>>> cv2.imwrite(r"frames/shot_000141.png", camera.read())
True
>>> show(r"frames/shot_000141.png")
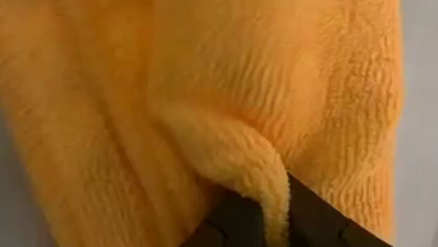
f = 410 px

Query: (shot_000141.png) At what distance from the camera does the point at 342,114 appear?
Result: 10.1 cm
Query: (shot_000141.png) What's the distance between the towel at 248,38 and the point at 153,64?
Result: 2.3 cm
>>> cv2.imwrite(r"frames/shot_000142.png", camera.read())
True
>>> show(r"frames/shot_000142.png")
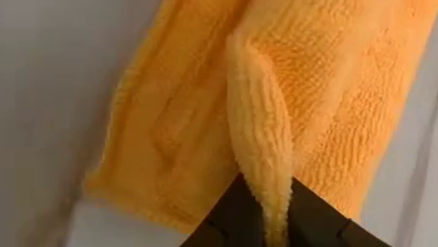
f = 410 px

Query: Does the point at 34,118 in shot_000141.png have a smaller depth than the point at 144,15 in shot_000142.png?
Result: yes
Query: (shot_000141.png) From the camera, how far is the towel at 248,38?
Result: 9.1 cm
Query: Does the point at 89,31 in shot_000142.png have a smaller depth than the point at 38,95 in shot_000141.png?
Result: no
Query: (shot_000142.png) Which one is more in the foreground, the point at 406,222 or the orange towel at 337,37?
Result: the orange towel at 337,37
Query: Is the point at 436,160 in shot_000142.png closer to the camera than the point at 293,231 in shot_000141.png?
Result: no
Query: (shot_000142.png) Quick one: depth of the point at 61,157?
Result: 11.2 cm
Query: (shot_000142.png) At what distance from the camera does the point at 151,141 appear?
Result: 11.1 cm
